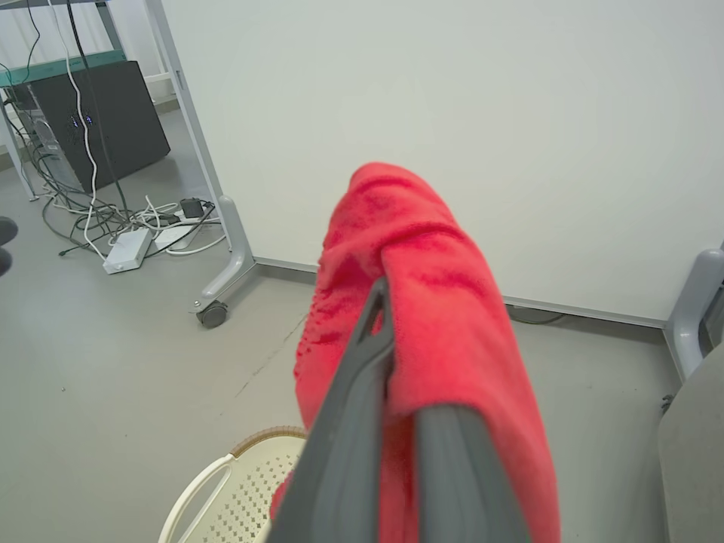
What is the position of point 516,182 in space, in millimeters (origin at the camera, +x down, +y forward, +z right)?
(-150, 592, 258)

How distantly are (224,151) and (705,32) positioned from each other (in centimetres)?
82.8

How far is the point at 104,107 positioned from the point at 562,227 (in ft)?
6.151

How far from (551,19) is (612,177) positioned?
24.5 cm

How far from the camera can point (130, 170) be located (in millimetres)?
1832

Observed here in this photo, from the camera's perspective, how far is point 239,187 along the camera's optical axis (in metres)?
0.857

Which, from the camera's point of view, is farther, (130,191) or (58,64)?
(130,191)

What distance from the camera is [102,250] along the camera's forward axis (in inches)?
49.68

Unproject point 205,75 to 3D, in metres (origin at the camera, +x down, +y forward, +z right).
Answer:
(-0.373, 0.720, -0.296)

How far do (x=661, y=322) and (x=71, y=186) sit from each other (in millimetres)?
2075

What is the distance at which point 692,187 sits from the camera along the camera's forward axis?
0.485 metres

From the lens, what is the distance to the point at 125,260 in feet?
3.764

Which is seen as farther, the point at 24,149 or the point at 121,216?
the point at 24,149

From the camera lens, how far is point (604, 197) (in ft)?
1.797

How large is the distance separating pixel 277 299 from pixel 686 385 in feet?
2.675

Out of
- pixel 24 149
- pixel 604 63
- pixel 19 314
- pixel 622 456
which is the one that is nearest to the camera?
pixel 604 63

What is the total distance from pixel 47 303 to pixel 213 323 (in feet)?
1.776

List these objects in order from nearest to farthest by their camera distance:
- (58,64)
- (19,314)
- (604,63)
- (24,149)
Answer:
(604,63) < (19,314) < (58,64) < (24,149)

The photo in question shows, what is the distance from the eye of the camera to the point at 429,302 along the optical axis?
0.072 metres

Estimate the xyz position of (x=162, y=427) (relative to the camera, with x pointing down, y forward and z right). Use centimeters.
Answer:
(27.8, 69.0, -35.5)

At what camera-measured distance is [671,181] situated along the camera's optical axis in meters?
0.494

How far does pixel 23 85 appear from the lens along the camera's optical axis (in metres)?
1.314
